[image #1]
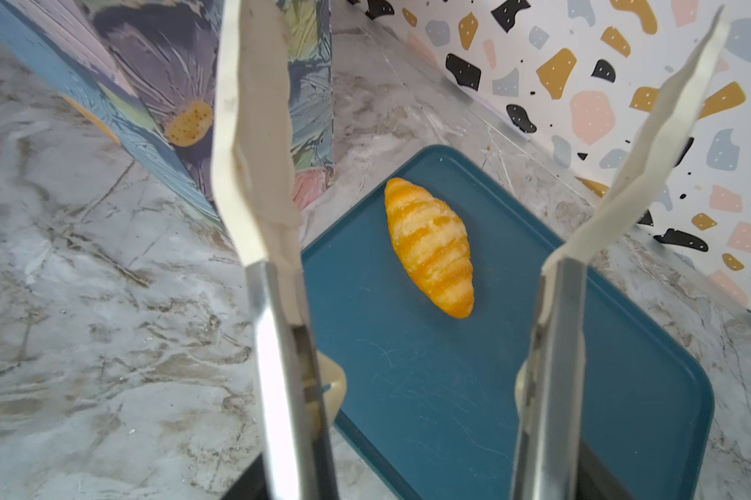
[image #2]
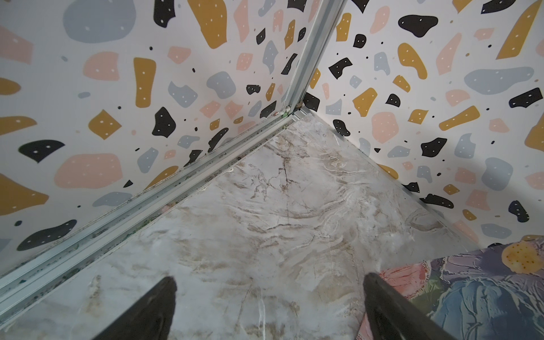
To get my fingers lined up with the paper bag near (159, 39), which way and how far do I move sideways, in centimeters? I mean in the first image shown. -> 11.4 centimetres to the left.
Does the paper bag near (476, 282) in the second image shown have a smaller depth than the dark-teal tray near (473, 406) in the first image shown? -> Yes.
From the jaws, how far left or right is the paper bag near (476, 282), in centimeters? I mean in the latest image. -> 18.4 centimetres to the right.
